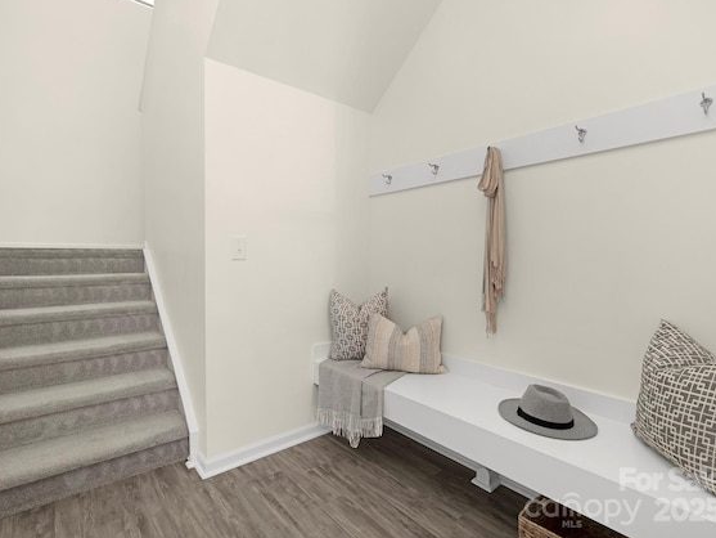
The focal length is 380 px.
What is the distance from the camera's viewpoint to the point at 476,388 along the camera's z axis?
1.93 meters

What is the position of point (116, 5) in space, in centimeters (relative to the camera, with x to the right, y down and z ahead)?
(-217, -236, 327)

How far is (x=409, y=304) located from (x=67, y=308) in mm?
2171

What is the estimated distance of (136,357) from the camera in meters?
2.26

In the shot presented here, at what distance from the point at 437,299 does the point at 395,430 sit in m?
0.89

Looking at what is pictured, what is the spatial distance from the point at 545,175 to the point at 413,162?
80 cm

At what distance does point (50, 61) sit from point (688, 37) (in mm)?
4200

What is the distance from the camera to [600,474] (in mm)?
1196

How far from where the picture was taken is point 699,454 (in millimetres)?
1130

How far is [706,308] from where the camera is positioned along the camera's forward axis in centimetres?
139

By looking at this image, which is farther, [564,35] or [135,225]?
[135,225]

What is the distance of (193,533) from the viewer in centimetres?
150

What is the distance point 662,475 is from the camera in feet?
3.89

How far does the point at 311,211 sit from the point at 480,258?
3.34ft

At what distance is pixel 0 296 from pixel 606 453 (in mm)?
3212

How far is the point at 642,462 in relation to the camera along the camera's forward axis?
4.15 ft

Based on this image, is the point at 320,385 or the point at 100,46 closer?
the point at 320,385

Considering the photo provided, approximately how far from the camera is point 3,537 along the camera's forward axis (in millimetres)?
1423

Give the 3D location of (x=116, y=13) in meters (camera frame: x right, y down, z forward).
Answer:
(-2.18, -2.29, 3.27)

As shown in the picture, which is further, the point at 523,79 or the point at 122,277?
the point at 122,277

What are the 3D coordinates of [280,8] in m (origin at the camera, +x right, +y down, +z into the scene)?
(-0.39, -1.29, 1.85)

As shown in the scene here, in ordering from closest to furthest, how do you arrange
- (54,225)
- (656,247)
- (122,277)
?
(656,247), (122,277), (54,225)

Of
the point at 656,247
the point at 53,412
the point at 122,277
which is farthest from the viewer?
the point at 122,277
